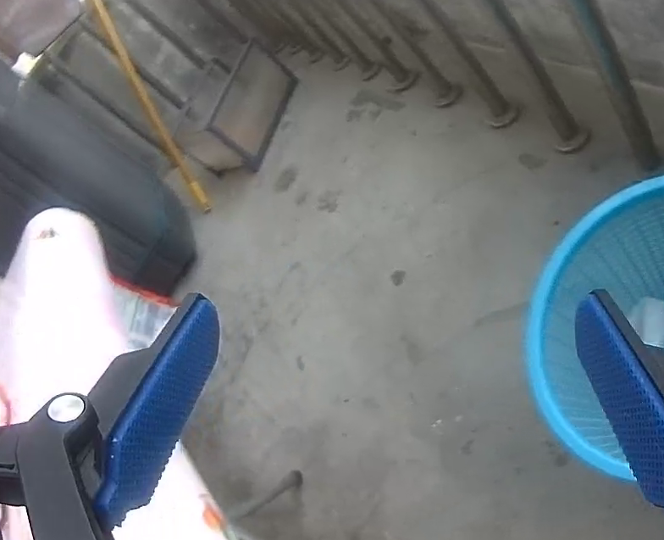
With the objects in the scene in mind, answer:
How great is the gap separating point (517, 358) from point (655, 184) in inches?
13.28

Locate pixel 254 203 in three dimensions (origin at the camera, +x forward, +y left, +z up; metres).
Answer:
(1.255, 0.189, 0.158)

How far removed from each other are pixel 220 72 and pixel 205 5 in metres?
0.266

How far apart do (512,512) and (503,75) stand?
2.296ft

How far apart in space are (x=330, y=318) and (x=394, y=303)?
0.443 ft

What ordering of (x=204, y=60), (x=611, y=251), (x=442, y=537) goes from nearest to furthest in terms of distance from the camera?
(x=611, y=251) < (x=442, y=537) < (x=204, y=60)

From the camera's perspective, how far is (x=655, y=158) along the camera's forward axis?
566 millimetres

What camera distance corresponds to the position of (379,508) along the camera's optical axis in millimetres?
689

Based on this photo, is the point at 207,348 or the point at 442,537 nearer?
the point at 207,348

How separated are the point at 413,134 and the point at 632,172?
45.5 cm

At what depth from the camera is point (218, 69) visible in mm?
1471

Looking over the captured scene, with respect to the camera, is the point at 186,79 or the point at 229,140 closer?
the point at 229,140

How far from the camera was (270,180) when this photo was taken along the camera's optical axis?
4.118 feet

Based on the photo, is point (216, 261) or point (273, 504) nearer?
point (273, 504)

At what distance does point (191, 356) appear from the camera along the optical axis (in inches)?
4.22

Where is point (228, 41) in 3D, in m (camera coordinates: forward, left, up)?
(1.604, 0.365, 0.742)

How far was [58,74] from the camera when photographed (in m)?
1.386

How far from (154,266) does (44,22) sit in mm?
729

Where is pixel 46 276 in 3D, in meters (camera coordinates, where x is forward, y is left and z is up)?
(0.551, 0.337, -0.023)

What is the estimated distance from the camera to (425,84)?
40.21 inches

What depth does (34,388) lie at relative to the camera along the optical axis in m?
0.424

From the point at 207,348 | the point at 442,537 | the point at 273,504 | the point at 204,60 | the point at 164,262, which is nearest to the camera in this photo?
the point at 207,348

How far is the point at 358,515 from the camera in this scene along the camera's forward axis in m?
0.704
